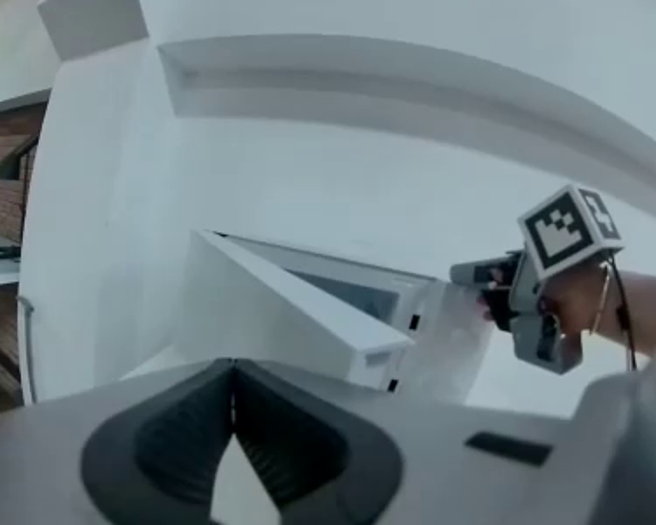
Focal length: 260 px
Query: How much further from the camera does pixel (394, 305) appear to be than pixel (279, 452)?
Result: around 32 centimeters
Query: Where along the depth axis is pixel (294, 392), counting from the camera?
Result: around 8 centimeters
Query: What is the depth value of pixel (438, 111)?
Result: around 66 centimeters
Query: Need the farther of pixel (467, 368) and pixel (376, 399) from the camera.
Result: pixel (467, 368)
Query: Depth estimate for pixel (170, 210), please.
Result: around 65 centimeters
